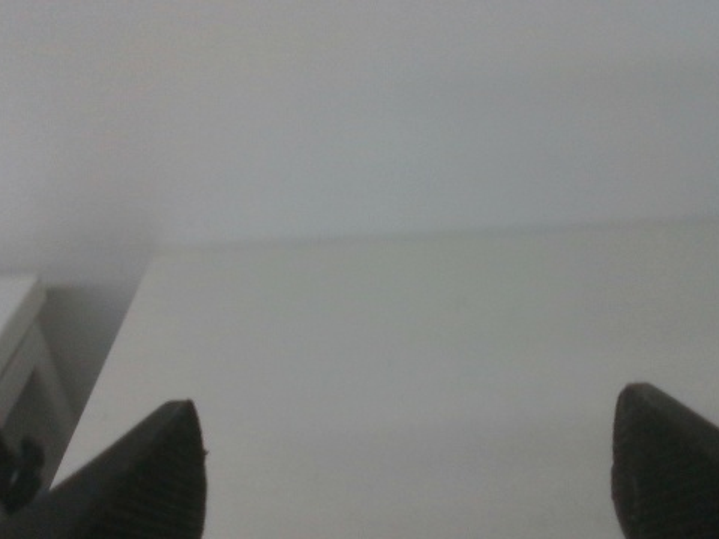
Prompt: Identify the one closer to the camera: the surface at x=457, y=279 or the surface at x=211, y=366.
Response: The surface at x=211, y=366 is closer.

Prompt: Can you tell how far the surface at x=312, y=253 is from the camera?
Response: I'd estimate 68.8 cm.

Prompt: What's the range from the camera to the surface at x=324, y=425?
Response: Roughly 47.8 cm.

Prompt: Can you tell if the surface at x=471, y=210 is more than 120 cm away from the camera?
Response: nope

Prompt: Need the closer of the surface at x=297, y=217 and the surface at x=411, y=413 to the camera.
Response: The surface at x=411, y=413 sits closer.

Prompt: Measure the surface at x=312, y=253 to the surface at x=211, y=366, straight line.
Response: Best guess: 18.5 cm.

